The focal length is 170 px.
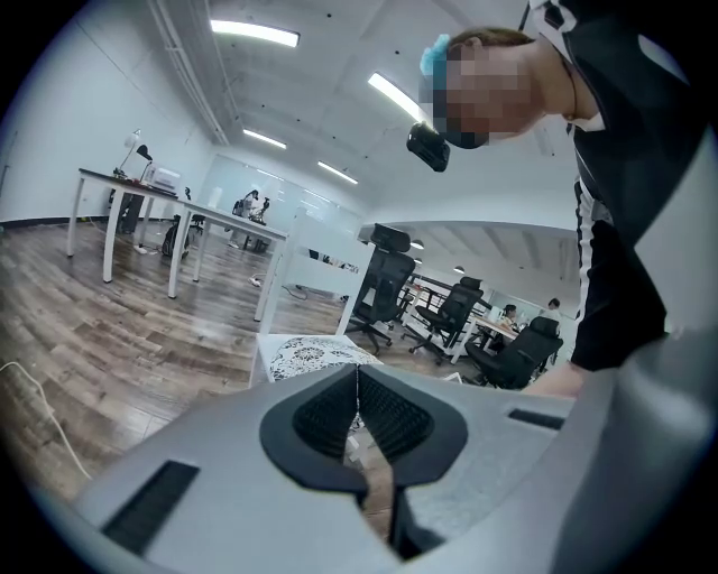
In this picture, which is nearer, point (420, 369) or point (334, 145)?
point (420, 369)

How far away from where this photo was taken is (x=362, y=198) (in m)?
5.74

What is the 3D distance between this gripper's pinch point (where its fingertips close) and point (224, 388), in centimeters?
91.8

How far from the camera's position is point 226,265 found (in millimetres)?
2224

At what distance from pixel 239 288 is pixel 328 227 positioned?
5.563 ft

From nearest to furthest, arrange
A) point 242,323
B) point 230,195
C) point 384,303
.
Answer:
point 242,323
point 384,303
point 230,195

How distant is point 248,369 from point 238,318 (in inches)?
22.11

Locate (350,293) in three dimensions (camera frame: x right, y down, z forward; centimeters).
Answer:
(-2.6, 4.1, 70.5)

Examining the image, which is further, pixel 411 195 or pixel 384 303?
pixel 411 195

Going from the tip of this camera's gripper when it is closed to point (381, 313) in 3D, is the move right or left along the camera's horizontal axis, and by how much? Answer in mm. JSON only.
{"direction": "right", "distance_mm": 214}

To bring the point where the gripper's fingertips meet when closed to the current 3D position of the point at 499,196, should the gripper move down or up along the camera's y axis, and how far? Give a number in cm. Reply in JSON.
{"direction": "up", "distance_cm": 143.8}

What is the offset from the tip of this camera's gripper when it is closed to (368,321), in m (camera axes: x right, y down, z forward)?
(0.098, 0.291, 1.401)

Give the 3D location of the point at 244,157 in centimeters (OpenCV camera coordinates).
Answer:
(-328.0, -367.6, 369.3)

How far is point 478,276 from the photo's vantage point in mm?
4914

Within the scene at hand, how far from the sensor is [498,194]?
205.3 cm

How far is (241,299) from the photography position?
4.907 feet

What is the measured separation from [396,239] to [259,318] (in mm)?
1273

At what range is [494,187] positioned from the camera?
2132 mm

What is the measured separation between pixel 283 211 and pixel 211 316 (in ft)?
15.43

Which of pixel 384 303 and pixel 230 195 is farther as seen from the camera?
pixel 230 195

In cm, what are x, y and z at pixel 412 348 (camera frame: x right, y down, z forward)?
(66.0, 77.2, 188.7)

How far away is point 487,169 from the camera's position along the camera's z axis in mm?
2245

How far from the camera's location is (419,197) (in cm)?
375.6

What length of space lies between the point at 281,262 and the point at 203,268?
2.13 metres

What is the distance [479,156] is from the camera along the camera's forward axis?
93.56 inches

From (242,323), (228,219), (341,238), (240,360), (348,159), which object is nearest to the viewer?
(341,238)

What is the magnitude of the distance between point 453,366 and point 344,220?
535.9 centimetres
